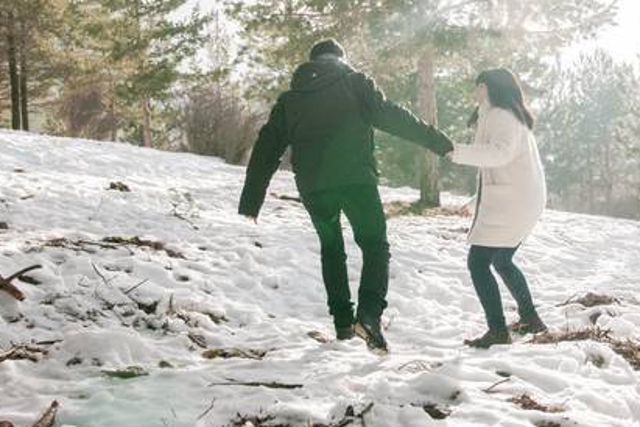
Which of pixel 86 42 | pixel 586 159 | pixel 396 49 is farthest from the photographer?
pixel 586 159

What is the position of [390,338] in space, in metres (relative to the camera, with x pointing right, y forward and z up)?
(0.57, 4.87, -0.93)

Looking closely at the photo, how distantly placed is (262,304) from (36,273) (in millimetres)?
1705

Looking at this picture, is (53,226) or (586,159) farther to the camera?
(586,159)

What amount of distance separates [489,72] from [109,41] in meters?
22.3

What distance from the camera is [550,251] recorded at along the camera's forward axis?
884 centimetres

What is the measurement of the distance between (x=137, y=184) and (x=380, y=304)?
8.03m

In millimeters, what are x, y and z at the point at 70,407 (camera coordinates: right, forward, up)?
(-1110, 3237, -861)

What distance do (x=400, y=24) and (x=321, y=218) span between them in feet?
25.7

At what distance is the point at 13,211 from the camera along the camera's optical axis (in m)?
7.96

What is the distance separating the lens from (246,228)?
805 centimetres

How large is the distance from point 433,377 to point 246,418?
3.37 feet

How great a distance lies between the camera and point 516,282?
4349 mm

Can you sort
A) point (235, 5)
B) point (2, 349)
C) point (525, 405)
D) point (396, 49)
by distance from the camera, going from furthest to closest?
point (235, 5)
point (396, 49)
point (2, 349)
point (525, 405)

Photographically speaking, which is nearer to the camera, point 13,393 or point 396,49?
point 13,393

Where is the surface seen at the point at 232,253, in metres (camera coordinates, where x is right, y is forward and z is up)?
(-0.84, 6.72, -0.36)

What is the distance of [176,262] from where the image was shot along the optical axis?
6104 mm

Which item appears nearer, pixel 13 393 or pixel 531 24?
pixel 13 393

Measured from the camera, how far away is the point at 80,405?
3258mm

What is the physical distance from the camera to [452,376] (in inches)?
137

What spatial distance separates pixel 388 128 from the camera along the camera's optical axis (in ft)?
14.1

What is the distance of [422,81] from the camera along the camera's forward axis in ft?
39.5

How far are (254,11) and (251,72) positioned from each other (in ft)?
16.0
